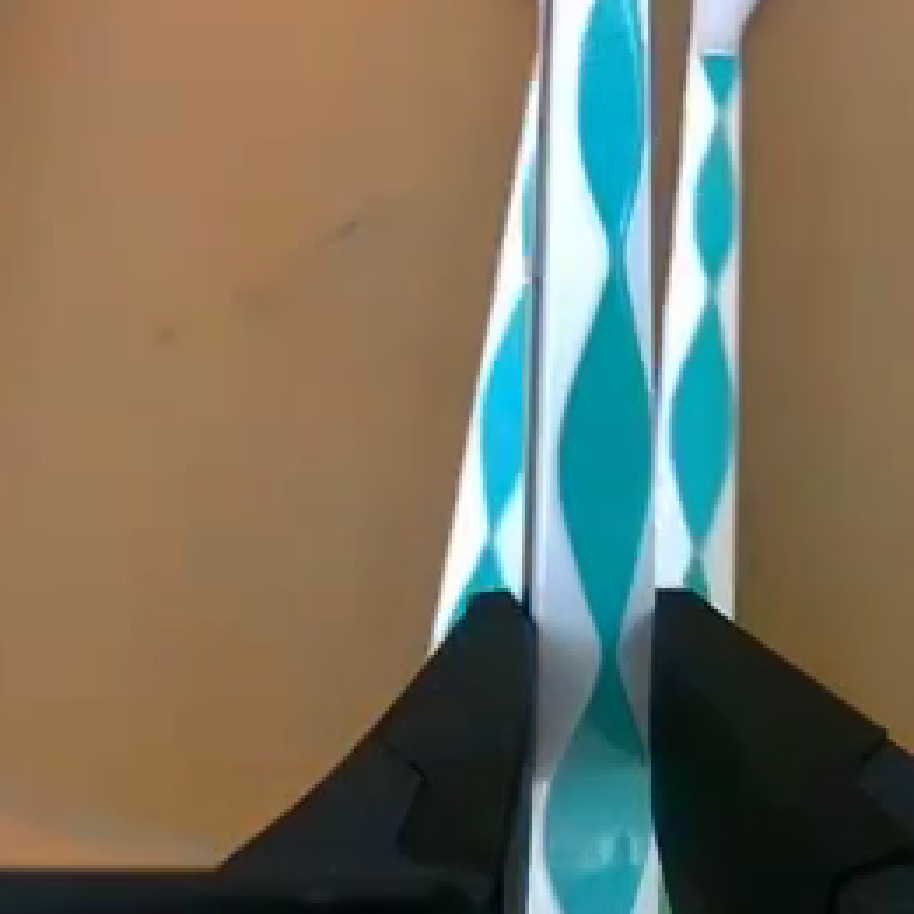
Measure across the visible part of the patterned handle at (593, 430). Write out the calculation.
Real size: about 1.1 cm
Endpoints: (534, 430), (653, 430)
Apparent size = 653 - 534 = 119 px
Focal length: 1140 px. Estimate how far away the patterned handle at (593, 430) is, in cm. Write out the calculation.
Distance = focal length * real size / apparent size = 1140 * 1.1 / 119 = 10.5 cm
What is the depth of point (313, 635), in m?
0.157
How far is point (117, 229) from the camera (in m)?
0.170
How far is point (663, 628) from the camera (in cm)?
9.8
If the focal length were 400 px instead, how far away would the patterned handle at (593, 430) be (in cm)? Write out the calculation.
Distance = focal length * real size / apparent size = 400 * 1.1 / 119 = 3.7 cm
